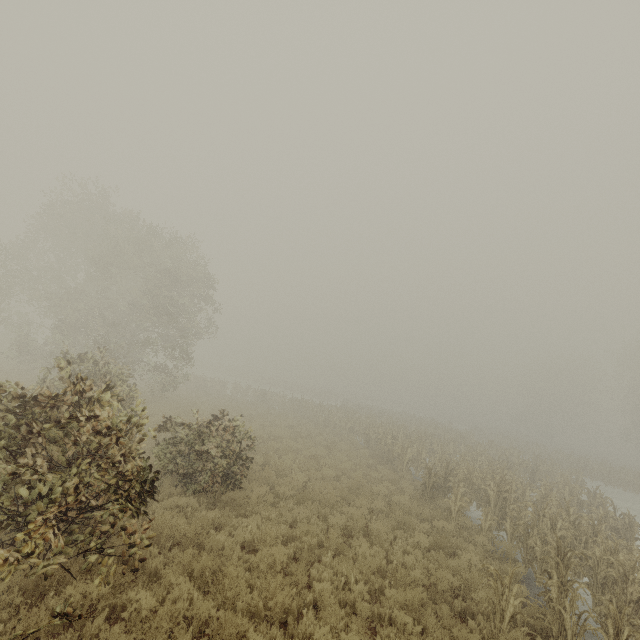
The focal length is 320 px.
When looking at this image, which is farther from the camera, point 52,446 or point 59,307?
point 59,307

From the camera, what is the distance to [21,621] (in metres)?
4.27

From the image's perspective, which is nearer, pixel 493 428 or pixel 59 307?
pixel 59 307

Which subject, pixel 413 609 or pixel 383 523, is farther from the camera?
pixel 383 523

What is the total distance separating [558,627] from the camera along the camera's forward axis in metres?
6.59

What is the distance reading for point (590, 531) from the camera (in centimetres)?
1073

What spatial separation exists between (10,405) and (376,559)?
834cm

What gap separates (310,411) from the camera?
29969 millimetres

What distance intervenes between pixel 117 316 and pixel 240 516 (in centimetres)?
2149

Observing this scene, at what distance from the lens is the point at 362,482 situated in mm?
13461

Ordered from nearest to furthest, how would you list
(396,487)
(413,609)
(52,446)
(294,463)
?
(52,446) → (413,609) → (396,487) → (294,463)

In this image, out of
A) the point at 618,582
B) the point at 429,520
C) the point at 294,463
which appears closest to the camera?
the point at 618,582

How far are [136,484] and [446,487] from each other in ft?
44.5

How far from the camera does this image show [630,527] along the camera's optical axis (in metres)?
12.7

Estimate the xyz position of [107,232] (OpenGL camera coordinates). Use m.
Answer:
(-15.38, 6.33, -23.16)

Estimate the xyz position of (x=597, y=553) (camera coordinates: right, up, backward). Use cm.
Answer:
(748, -629, -862)

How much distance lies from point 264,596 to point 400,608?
9.10 ft

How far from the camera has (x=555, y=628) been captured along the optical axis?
6.67 meters

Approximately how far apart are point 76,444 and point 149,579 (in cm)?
319

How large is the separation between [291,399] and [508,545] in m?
23.8

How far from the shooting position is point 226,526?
8.40 meters

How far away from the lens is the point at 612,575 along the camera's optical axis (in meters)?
8.25
